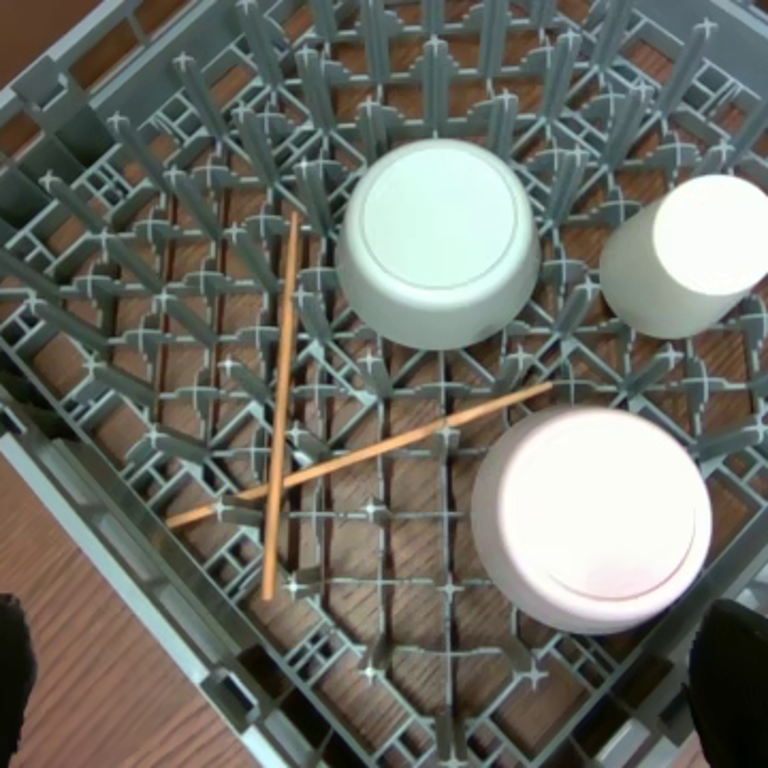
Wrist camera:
Forward gap along the tool axis between gripper tips and the dish rack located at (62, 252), in cm?

Around 38.6 centimetres to go.

Would a move to the left bring the gripper in line with the dish rack? Reply YES or NO.

YES.

